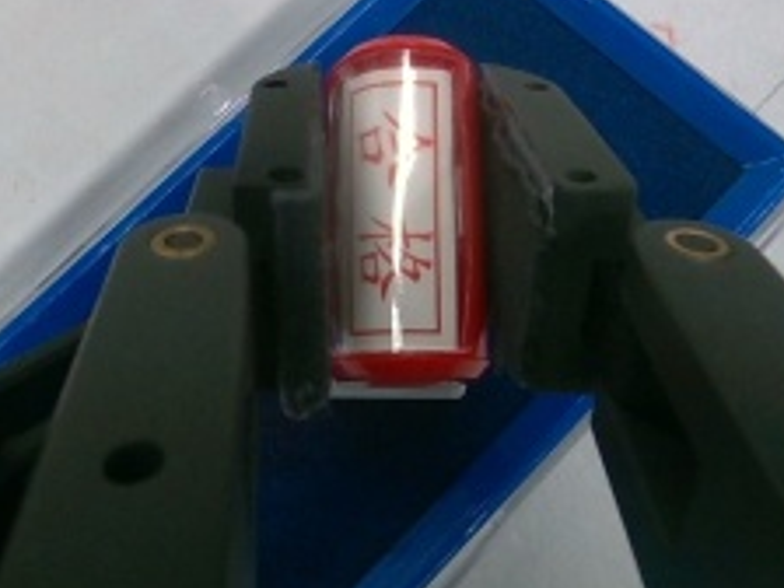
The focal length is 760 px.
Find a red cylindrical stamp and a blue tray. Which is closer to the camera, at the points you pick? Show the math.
Red cylindrical stamp: at (404, 82), depth ~ 10.5 cm
Blue tray: at (390, 474), depth ~ 12.7 cm
Compare the depths: 10.5 < 12.7
Answer: red cylindrical stamp
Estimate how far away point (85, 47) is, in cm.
17.0
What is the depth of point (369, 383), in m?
0.100
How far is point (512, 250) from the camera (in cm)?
9.3
